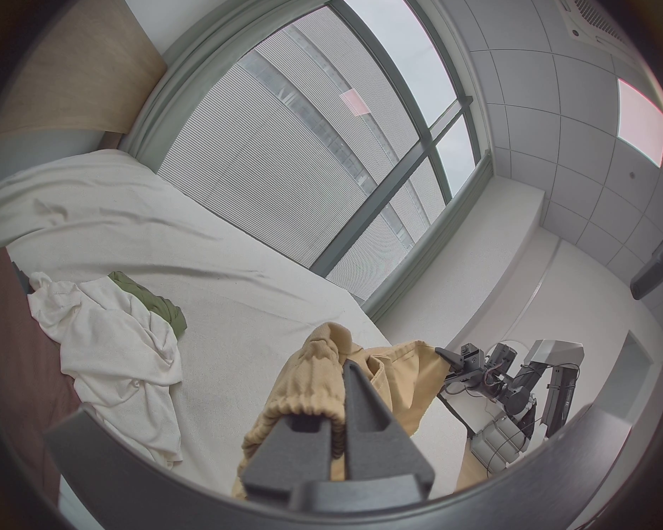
1. What is the depth value of pixel (214, 152) (inches)? Number only.
33.0
2. In terms of depth, which comes first from the camera: pixel (378, 264) or pixel (261, 318)?
pixel (261, 318)
3. Where along the depth axis is pixel (237, 179), counting from the camera (inches)? Number only.
38.7
4. Quick one: depth of pixel (216, 145) (inches)? Number only.
32.5
5. between pixel (223, 273) and pixel (373, 152) which is further from camera
pixel (373, 152)
